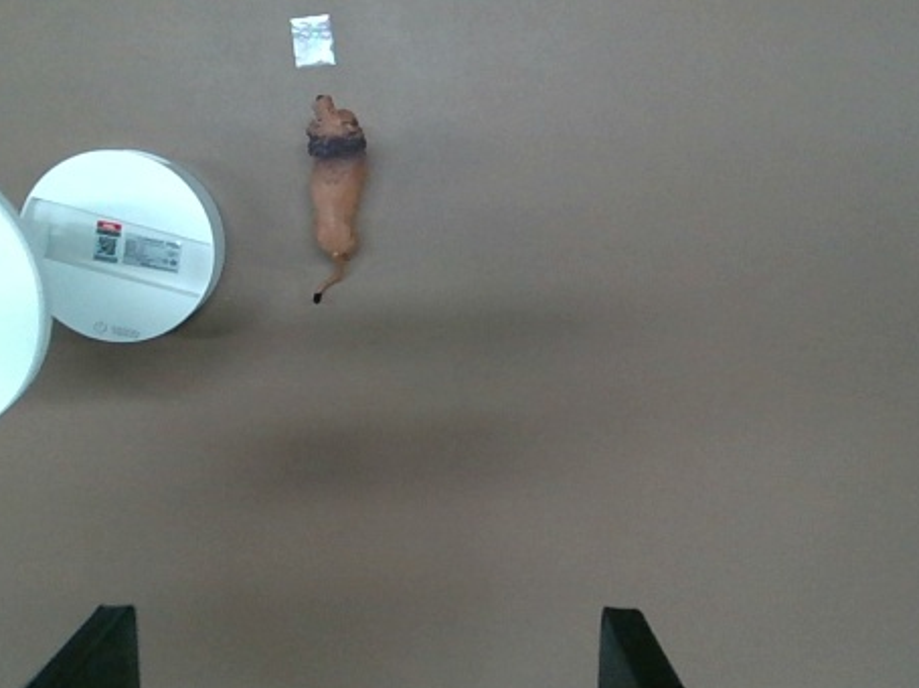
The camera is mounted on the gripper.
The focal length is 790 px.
Prompt: Lining up with the lion statue — what's the left/right and up/down move for the gripper?
Response: 4.0 centimeters left and 11.2 centimeters up.

Prompt: Report the depth value at the lion statue.
Response: 46.1 centimeters.

